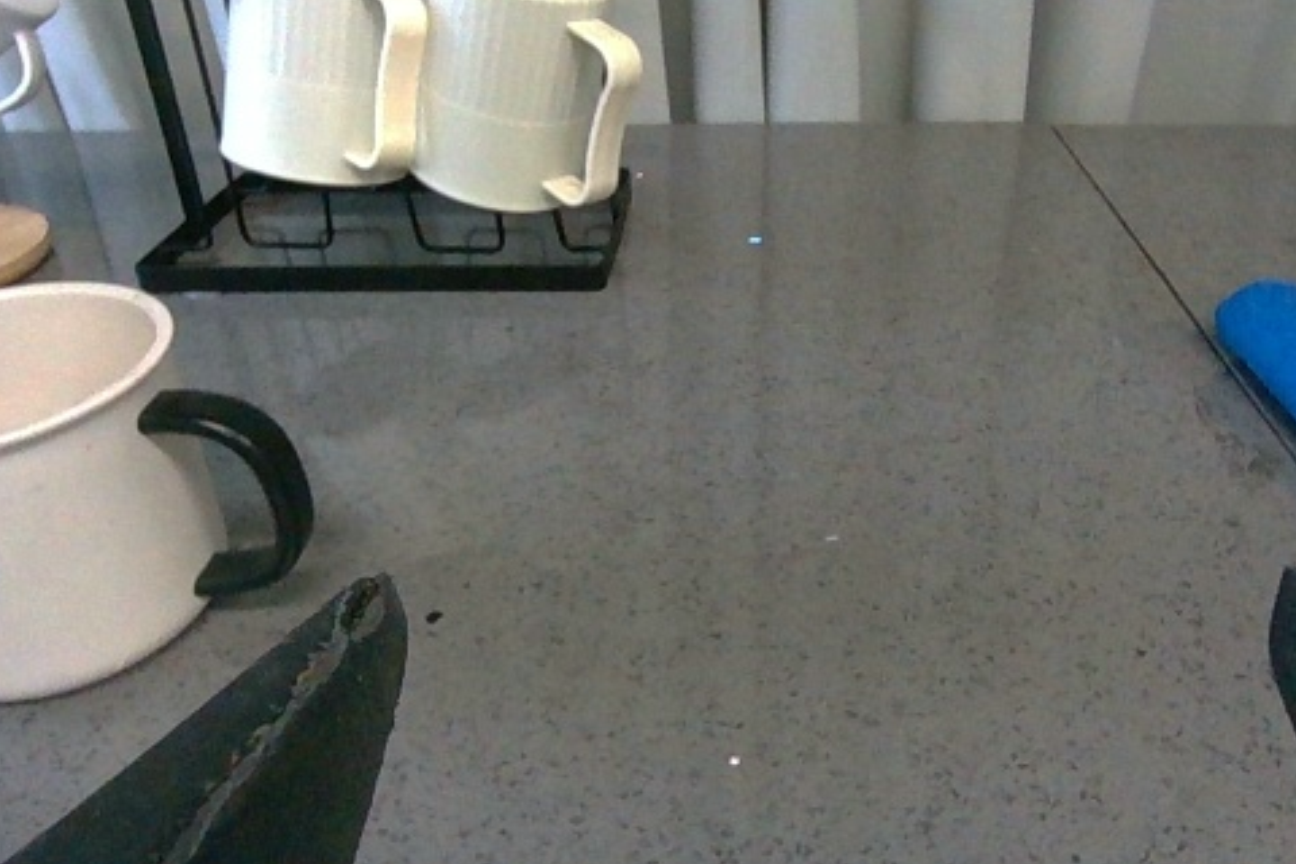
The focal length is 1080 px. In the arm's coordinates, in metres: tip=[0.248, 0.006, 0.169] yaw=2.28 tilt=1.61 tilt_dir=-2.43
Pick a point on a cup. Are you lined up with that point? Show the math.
Cup: at (25, 479)
Where the gripper would land if lowered straight down: below the image
Gap right in the image ≈ -0.179 m
Gap up in the image ≈ 0.135 m
Image right, in the arm's axes = (cos(yaw), sin(yaw)) = (cos(2.28), sin(2.28)) = (-0.651, 0.759)
Image up, in the arm's axes = (-sin(yaw), cos(yaw)) = (-0.759, -0.651)
Move = gap right × image right + gap up × image up = -0.179 × (-0.651, 0.759) + 0.135 × (-0.759, -0.651) = (0.014, -0.224) m
Goal = tip + move = (0.248, 0.006) + (0.014, -0.224) = (0.262, -0.218) m
Length of the move = √(0.014² + (-0.224)²) = 0.224 m
Lined up (within 0.02 m)? 0.224 ≥ 0.02, so no
